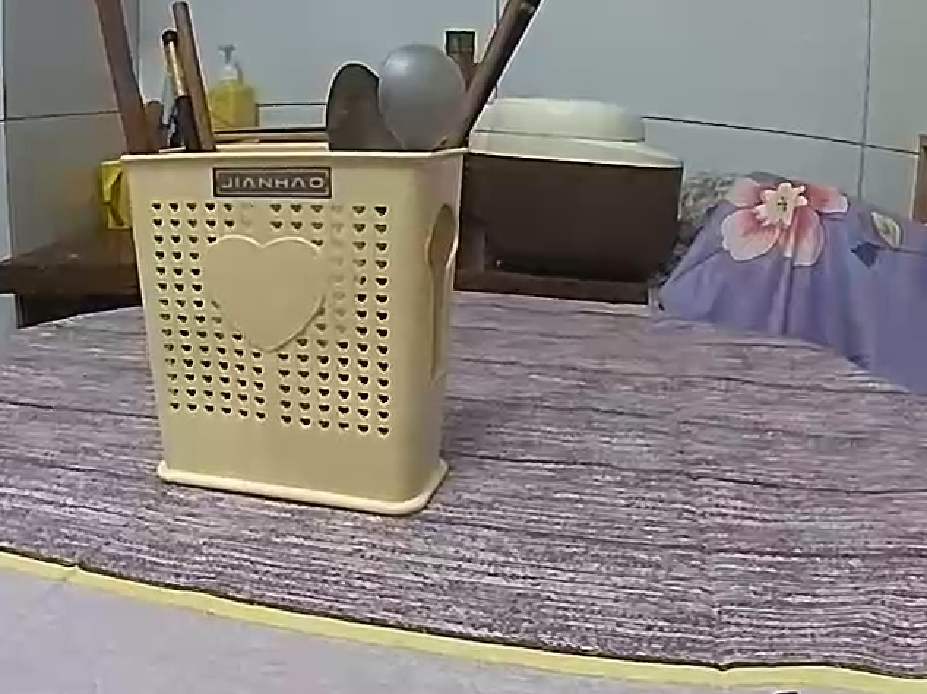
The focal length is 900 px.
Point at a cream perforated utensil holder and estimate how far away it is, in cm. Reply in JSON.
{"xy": [293, 273], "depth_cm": 36.5}
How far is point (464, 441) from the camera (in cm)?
47.0
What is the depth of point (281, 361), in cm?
38.3
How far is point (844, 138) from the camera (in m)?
1.218
